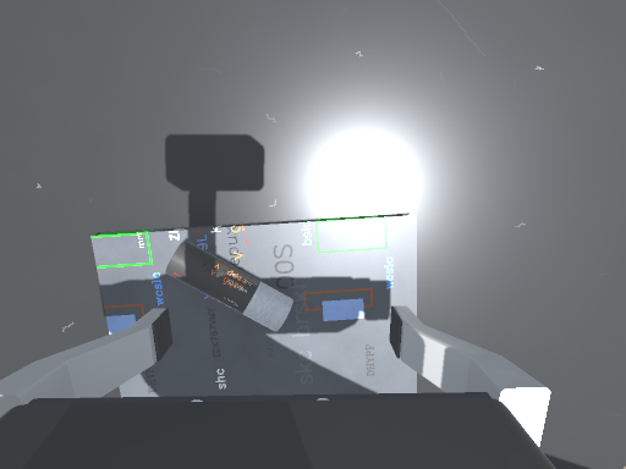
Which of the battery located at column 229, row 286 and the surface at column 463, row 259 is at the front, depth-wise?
The battery located at column 229, row 286 is nearer.

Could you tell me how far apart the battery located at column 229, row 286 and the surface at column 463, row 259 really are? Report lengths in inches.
Best guess: 5.8 inches.

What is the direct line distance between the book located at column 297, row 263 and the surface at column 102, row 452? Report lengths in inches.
It's about 5.1 inches.

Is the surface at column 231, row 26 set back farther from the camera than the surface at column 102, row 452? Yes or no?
Yes.

